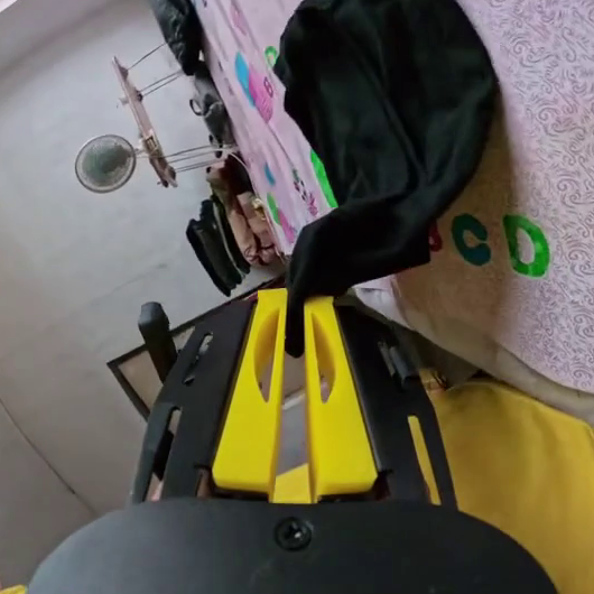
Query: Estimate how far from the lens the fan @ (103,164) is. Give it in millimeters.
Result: About 1134mm from the camera.
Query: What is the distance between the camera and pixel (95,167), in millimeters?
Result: 1118mm or so.
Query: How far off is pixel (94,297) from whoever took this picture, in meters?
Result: About 2.100m from the camera.
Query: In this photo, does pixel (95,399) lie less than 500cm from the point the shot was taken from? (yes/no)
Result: yes
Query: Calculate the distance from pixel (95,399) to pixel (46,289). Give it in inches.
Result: About 39.5in.
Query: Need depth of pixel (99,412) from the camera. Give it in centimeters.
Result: Depth: 230.3cm.
